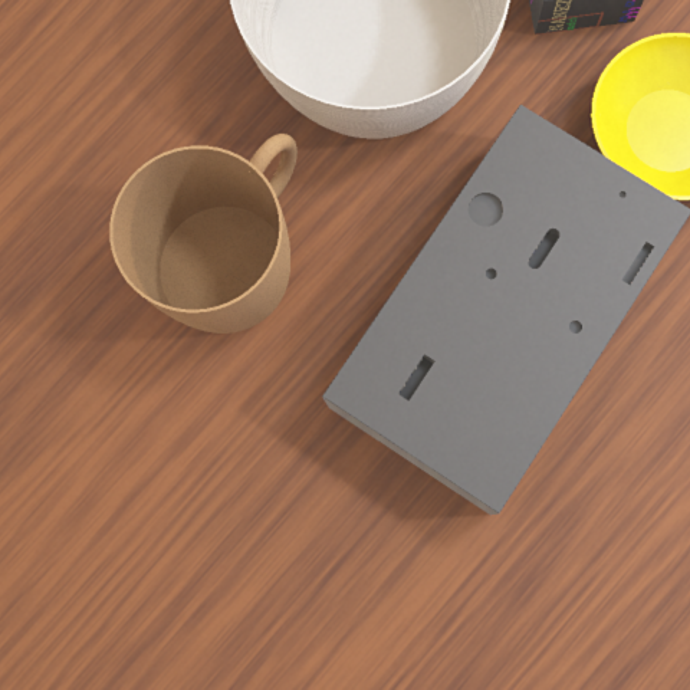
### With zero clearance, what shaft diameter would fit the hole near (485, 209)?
21mm

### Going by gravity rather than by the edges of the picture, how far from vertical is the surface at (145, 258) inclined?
5 degrees

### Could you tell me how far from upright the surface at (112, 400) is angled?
90 degrees

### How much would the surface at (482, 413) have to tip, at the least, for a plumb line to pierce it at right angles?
0 degrees

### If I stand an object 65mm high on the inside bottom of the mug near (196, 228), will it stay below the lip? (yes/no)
Yes

